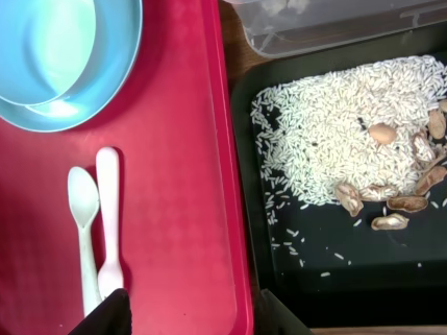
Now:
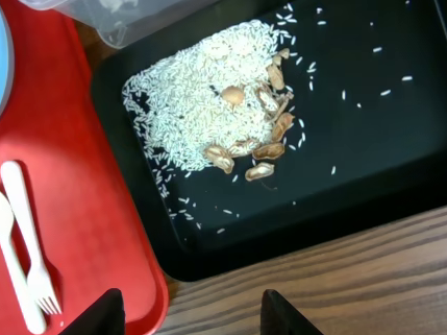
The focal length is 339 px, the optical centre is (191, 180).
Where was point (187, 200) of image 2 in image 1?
[295, 233]
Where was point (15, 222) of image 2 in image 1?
[99, 212]
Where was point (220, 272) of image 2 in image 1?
[326, 324]
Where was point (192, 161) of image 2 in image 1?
[313, 193]
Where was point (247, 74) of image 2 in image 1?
[404, 114]
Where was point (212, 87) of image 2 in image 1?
[360, 119]
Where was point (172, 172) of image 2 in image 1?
[286, 200]
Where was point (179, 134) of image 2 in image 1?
[306, 161]
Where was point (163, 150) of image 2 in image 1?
[282, 174]
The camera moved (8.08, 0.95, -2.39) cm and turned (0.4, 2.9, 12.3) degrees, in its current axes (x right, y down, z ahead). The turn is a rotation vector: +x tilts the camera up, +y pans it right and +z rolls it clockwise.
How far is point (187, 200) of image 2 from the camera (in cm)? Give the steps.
In image 1: (295, 233)
Lens distortion: small
With the camera's turn undone = (295, 233) rotated by (-0.4, -2.9, -12.3) degrees = (286, 213)
Shift in x = 286 - 187 = 99 px
Pixels from centre = 286 - 191 = 95 px
Depth = (focal length · move right - pixels from centre · move ahead) / shift = (339 · 8.08 - 95 · (-2.39)) / 99 = (2739.12 - (-227.05)) / 99 = 2966.17 / 99 = 30.0 cm
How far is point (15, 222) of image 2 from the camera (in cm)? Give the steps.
In image 1: (99, 212)
Lens distortion: small
With the camera's turn undone = (99, 212) rotated by (-0.4, -2.9, -12.3) degrees = (90, 236)
Shift in x = 90 - 15 = 75 px
Pixels from centre = 90 - 191 = -101 px
Depth = (focal length · move right - pixels from centre · move ahead) / shift = (339 · 8.08 - (-101) · (-2.39)) / 75 = (2739.12 - 241.39) / 75 = 2497.73 / 75 = 33.3 cm
